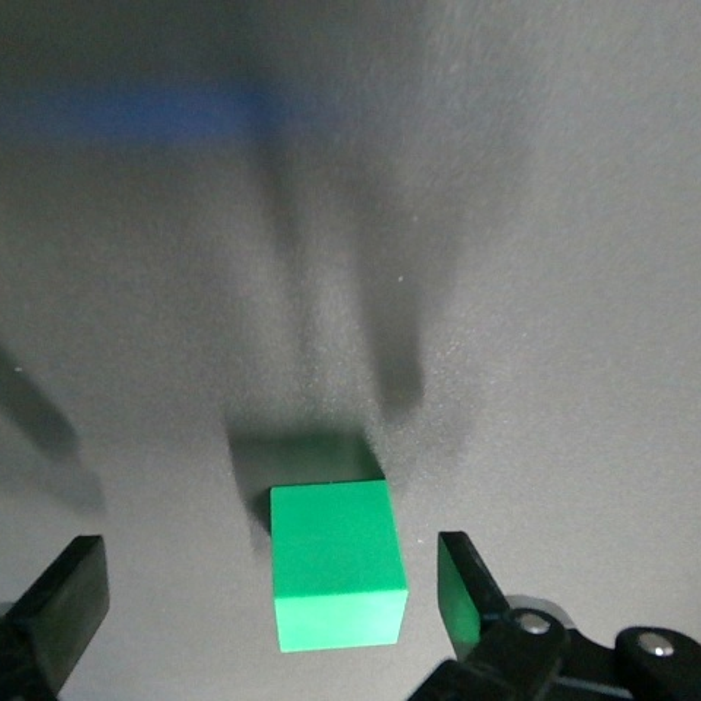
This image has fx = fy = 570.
Relative to the jaws, the side-to-side position of the green cube is 1.8 centimetres to the right.
